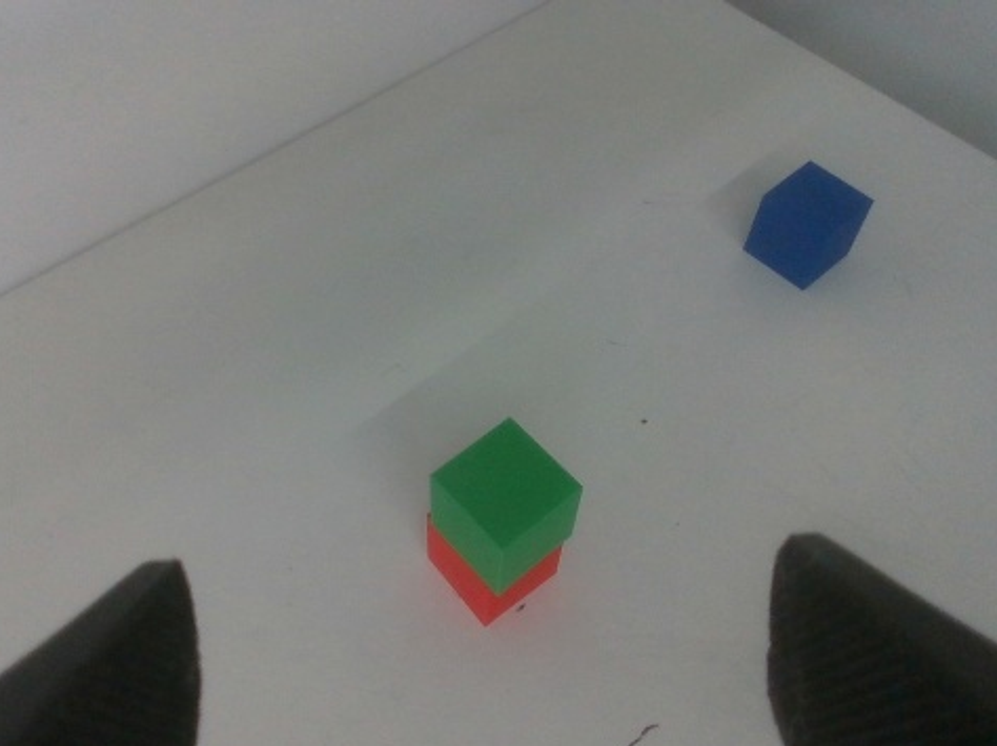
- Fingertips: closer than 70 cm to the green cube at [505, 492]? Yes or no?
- Yes
